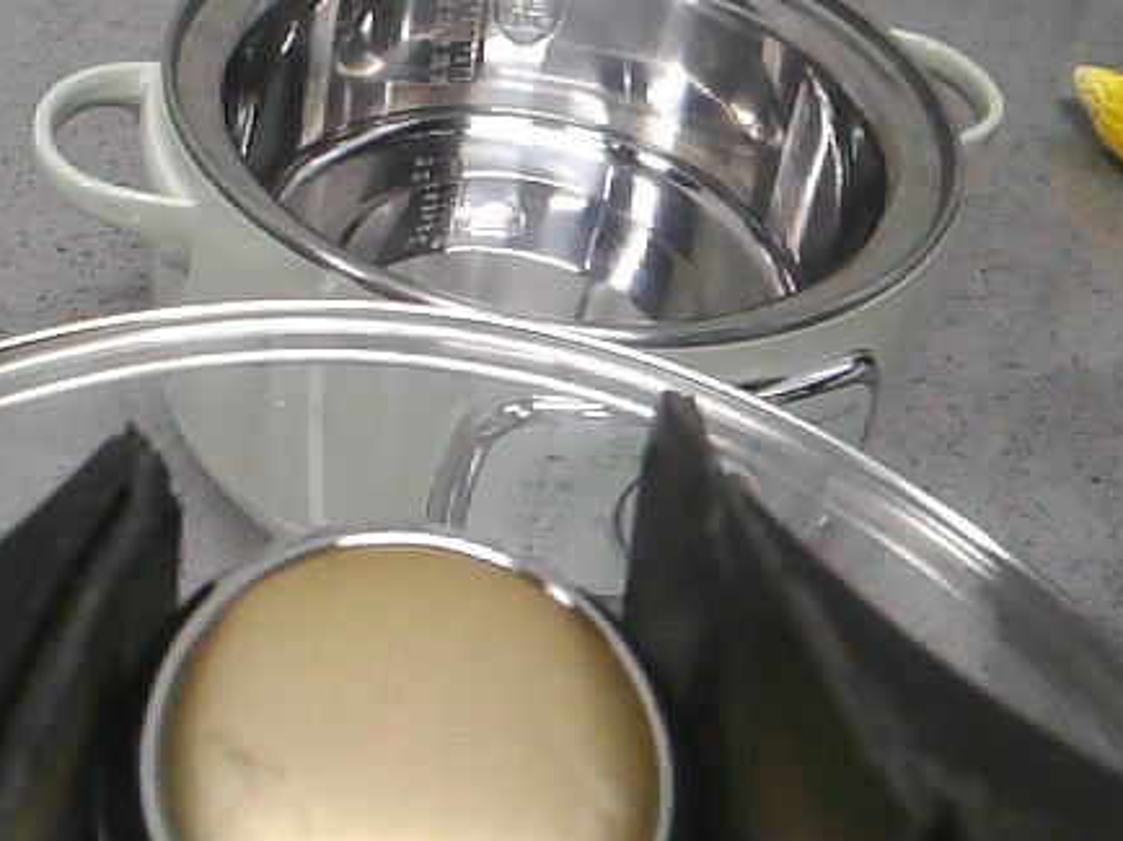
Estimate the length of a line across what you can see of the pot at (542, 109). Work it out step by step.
Actual span: about 22.0 cm
Edges: (165, 60), (952, 217)
Apparent span = sqrt((952 - 165)^2 + (217 - 60)^2) = 803 px
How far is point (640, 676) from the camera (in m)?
0.10
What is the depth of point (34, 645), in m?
0.08
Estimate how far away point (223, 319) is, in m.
0.19
